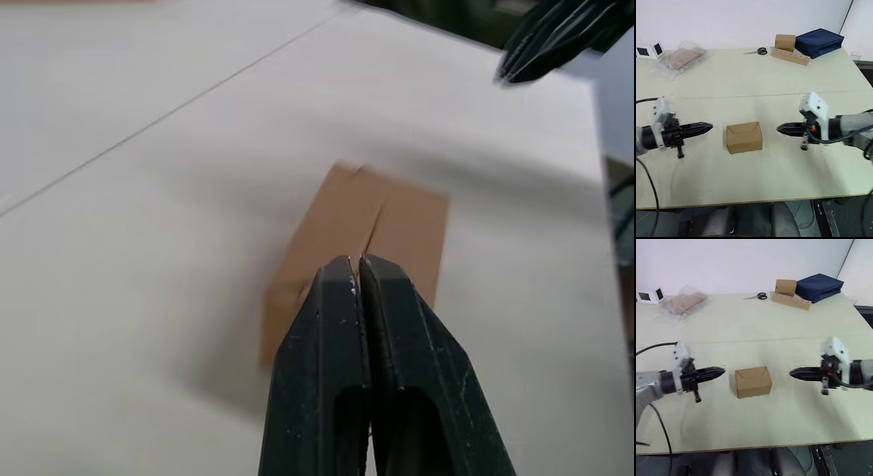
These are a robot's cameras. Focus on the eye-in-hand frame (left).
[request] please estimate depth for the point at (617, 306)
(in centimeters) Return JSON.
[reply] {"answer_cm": 28.2}
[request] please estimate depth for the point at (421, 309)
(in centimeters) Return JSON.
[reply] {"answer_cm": 6.8}
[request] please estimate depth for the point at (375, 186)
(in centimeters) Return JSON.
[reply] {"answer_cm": 20.4}
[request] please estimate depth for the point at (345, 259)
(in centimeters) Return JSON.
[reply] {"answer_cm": 9.2}
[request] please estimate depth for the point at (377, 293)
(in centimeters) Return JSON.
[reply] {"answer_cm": 7.2}
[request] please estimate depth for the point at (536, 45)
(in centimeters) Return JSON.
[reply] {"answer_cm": 16.7}
